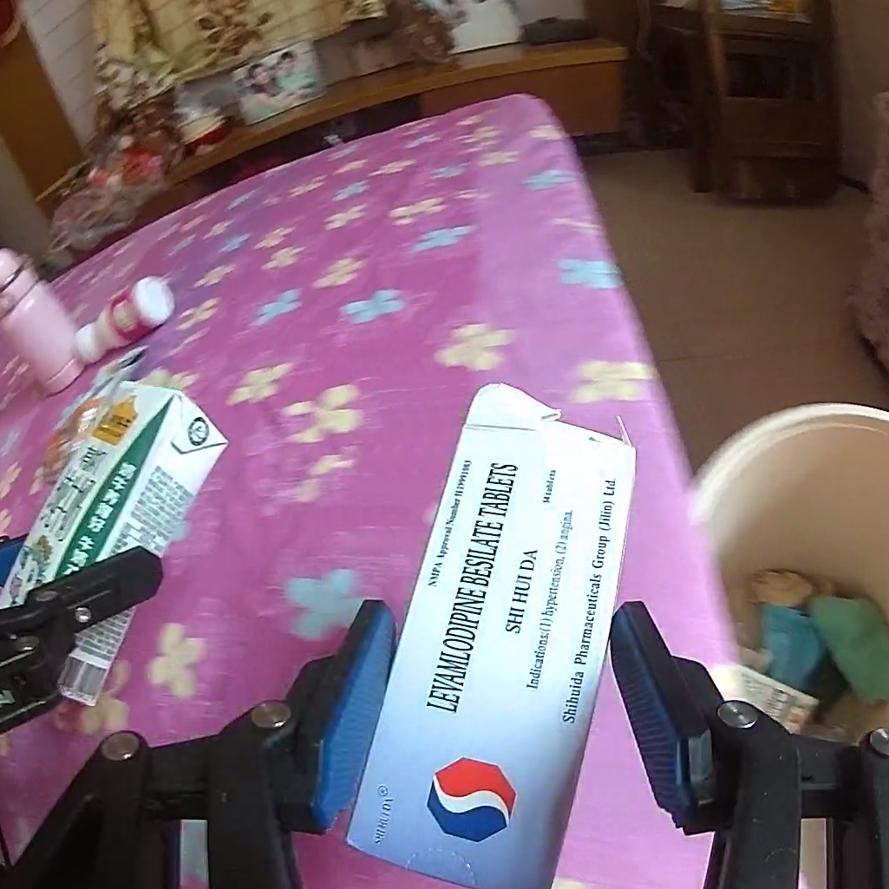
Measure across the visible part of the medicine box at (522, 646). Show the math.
Physical span ≈ 4.3 cm
Edges: (407, 614), (602, 668)
Span in the image = √((602 − 407)² + (668 − 614)²) = 202 px
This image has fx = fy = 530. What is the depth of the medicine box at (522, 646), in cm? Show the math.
Distance = focal length × physical span / span in the image = 530 × 4.3 / 202 = 11.3 cm
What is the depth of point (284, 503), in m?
0.26
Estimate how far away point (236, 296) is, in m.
0.42
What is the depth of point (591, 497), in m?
0.13
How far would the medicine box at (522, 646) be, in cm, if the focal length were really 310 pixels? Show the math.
Distance = focal length × physical span / span in the image = 310 × 4.3 / 202 = 6.6 cm
